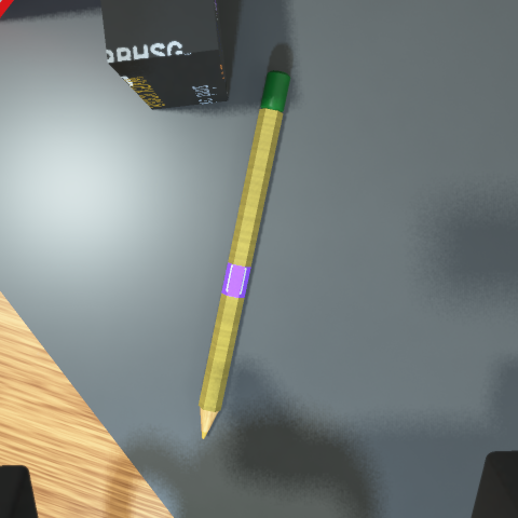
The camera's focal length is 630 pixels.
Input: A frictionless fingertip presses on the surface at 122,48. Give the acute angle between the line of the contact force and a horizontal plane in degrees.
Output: 90
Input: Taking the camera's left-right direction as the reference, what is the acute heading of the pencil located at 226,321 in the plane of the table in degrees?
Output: 78
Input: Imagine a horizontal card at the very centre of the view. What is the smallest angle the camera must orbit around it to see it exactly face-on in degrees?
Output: 4
